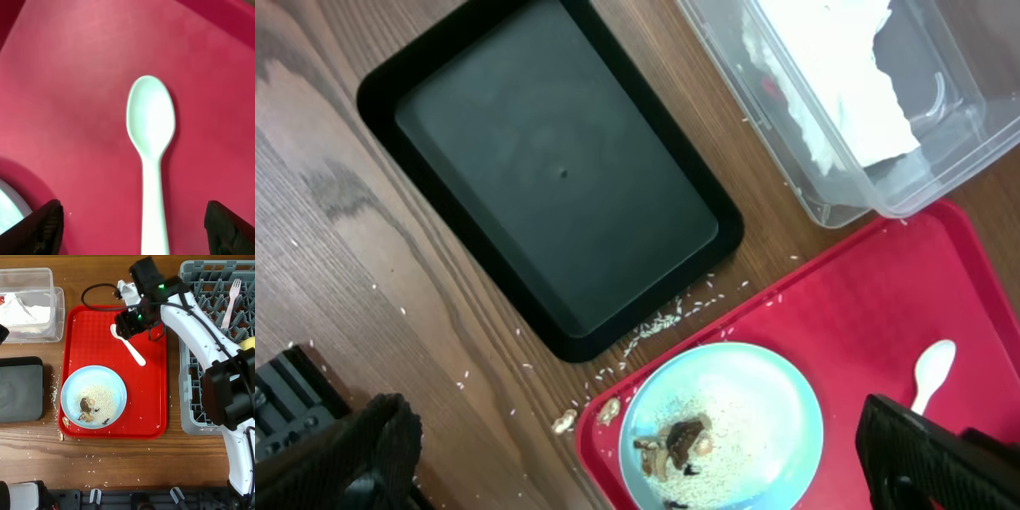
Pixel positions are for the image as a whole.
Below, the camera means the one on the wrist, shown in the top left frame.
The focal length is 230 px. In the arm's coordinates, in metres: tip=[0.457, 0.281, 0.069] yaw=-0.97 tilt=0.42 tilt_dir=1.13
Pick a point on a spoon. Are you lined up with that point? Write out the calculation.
Spoon: at (151, 135)
Where the gripper would land: (155, 170)
Gap right in the image: about -0.004 m
Gap up in the image: about 0.024 m
Image right, in the arm's axes = (cos(yaw), sin(yaw)) = (cos(-0.97), sin(-0.97)) = (0.565, -0.825)
Image up, in the arm's axes = (-sin(yaw), cos(yaw)) = (0.825, 0.565)
Move = gap right * image right + gap up * image up = -0.004 * (0.565, -0.825) + 0.024 * (0.825, 0.565) = (0.018, 0.017) m
New position = tip + move = (0.457, 0.281) + (0.018, 0.017) = (0.475, 0.298) m
Length of the move = sqrt(0.018^2 + 0.017^2) = 0.025 m
Lined up (within 0.02 m)? 0.025 >= 0.02, so no
